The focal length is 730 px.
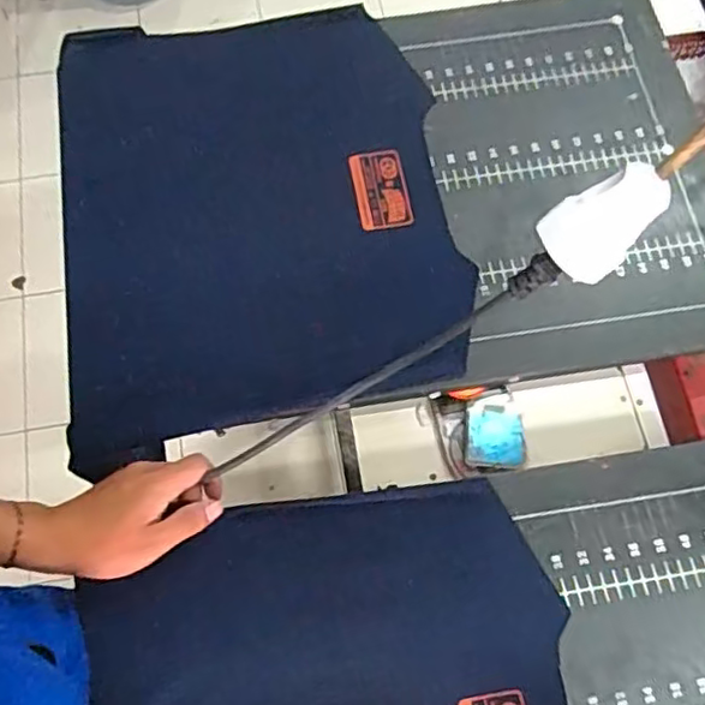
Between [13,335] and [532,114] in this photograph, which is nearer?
[532,114]

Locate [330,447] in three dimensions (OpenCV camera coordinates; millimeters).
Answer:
(-44, 192, 1463)

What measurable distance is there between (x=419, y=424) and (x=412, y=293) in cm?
91.4

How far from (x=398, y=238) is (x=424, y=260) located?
33 mm

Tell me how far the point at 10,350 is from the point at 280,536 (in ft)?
4.31

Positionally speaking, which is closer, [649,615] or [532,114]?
[649,615]

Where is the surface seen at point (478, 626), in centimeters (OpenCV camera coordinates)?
(9.2, 20.2, 53.5)

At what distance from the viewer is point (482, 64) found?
74.1 centimetres

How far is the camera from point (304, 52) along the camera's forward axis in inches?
29.68

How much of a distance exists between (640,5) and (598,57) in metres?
0.09

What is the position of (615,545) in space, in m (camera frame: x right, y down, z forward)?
(0.201, 0.149, 0.564)

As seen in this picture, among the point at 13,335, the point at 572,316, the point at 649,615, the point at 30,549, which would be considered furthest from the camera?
the point at 13,335

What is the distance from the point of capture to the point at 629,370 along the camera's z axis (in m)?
1.57

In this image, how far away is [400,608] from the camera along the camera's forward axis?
541 millimetres

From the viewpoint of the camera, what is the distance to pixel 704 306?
25.27 inches

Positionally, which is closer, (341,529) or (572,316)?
(341,529)

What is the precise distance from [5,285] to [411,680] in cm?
151.3

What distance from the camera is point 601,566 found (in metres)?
0.56

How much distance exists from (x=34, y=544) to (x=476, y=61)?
23.42 inches

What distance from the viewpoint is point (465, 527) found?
1.826 ft

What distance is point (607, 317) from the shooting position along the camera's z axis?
0.64m

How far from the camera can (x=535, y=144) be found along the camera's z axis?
0.71 meters

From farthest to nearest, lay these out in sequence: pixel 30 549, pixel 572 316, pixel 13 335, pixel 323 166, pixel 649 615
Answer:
pixel 13 335, pixel 323 166, pixel 572 316, pixel 649 615, pixel 30 549
